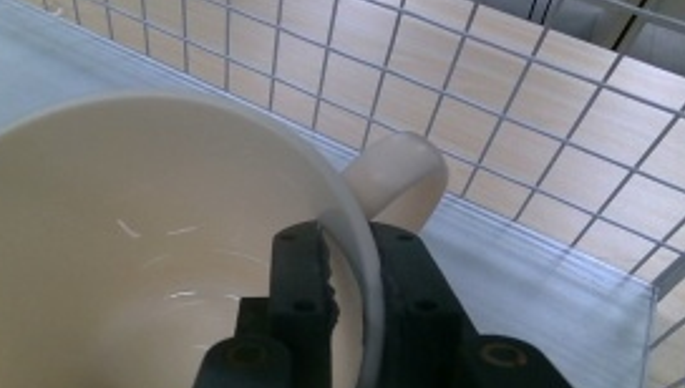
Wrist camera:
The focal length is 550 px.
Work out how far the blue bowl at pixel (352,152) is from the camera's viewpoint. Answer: No blue bowl in view, so I can't say.
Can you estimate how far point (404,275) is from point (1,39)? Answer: Estimated: 0.291 m.
